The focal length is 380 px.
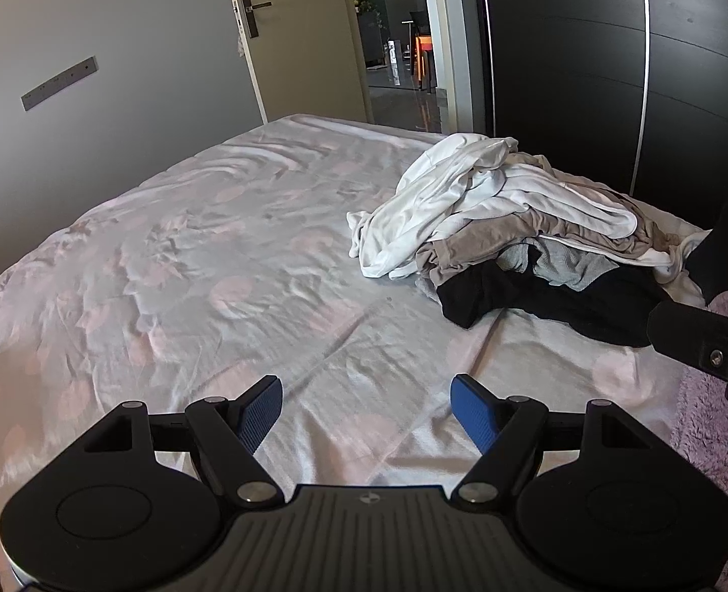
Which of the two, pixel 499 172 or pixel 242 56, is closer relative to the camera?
pixel 499 172

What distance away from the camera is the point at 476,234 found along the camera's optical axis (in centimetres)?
41.7

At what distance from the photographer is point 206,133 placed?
1763 millimetres

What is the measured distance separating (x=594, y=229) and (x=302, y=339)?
15.43 inches

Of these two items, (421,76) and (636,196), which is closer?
(636,196)

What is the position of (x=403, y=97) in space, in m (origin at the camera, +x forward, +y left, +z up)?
(3.458, -0.395, 2.027)

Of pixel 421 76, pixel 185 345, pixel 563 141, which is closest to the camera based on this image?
pixel 185 345

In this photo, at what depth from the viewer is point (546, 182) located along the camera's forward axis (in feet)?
1.38

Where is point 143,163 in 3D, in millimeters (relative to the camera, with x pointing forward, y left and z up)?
(1639, 1153, 688)

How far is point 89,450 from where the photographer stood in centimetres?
6.5

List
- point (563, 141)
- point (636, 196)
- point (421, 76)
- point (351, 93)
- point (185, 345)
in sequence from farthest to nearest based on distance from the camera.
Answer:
point (421, 76) > point (351, 93) > point (563, 141) > point (636, 196) > point (185, 345)

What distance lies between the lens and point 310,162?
86.8cm

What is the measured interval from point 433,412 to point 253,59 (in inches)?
77.38

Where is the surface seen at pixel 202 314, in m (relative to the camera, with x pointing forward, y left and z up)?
(0.510, 0.233, -0.028)

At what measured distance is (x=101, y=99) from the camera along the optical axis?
135.8 centimetres

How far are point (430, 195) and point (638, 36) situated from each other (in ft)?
4.39

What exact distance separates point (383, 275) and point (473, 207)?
0.14m

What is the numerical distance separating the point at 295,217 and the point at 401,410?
1.431 ft

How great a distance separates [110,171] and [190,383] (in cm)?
174.5

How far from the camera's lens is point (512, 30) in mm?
1303

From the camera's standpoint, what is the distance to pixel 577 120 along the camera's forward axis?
1335 millimetres

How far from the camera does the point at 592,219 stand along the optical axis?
41.0cm

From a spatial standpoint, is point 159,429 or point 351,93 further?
point 351,93
